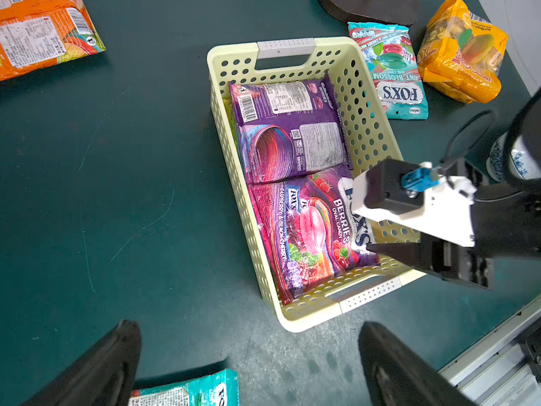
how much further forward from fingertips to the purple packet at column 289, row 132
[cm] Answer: 24.4
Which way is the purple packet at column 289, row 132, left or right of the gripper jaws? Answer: right
